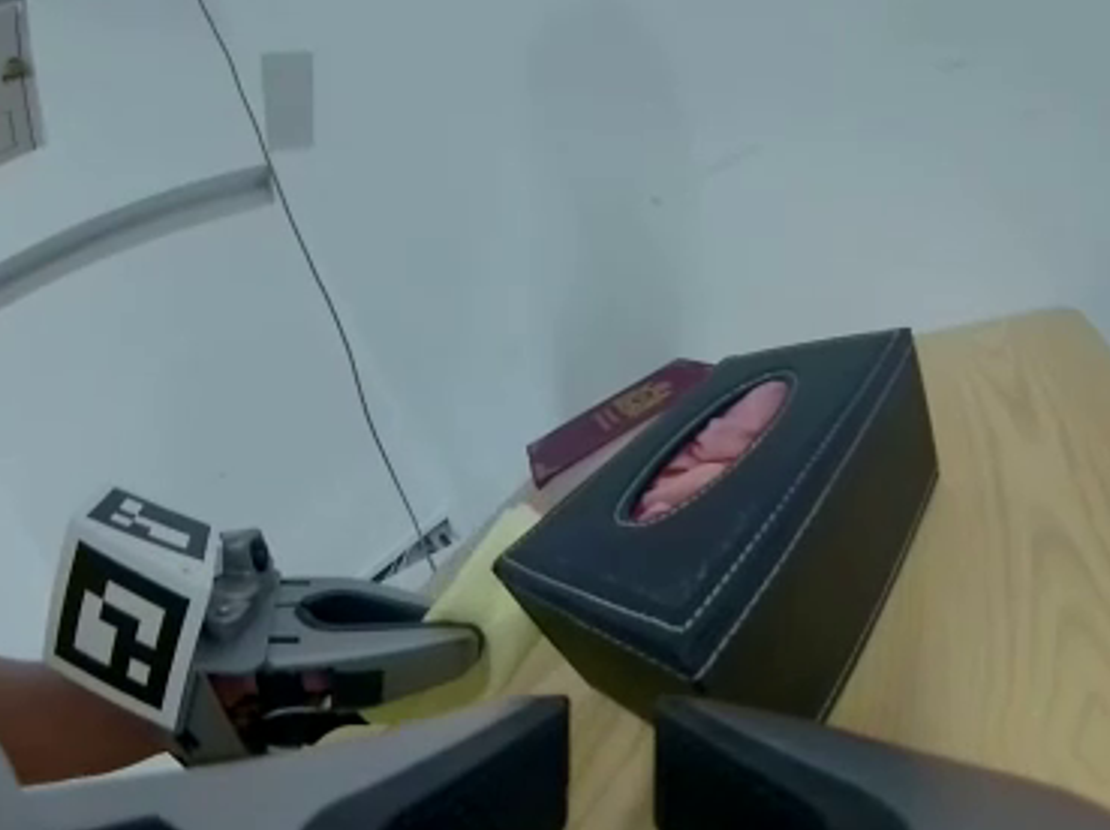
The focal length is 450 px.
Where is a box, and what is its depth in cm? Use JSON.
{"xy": [750, 599], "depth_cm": 13.0}
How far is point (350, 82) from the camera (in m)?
0.586
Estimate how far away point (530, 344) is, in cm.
68.1
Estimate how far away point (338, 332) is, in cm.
80.9
